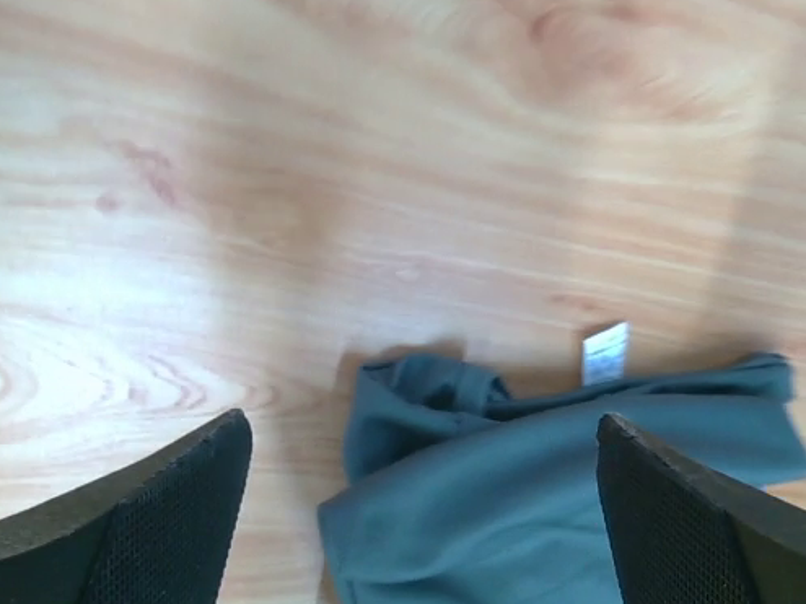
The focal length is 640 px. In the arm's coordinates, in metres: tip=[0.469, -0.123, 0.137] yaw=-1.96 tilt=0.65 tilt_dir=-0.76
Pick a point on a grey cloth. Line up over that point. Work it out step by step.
Grey cloth: pixel (468, 551)
Going straight down, the gripper lands at: (344, 319)
Gap right in the image ≈ 0.037 m
Gap up in the image ≈ -0.080 m
Image right, in the arm's axes = (cos(yaw), sin(yaw)) = (cos(-1.96), sin(-1.96)) = (-0.379, -0.925)
Image up, in the arm's axes = (-sin(yaw), cos(yaw)) = (0.925, -0.379)
Move = gap right · image right + gap up · image up = 0.037 · (-0.379, -0.925) + (-0.080) · (0.925, -0.379) = (-0.088, -0.004) m
Goal = tip + move = (0.469, -0.123) + (-0.088, -0.004) = (0.381, -0.127) m
Distance to move = √((-0.088)² + (-0.004)²) = 0.088 m
Lined up before the move (within 0.02 m)? 0.088 ≥ 0.02, so no
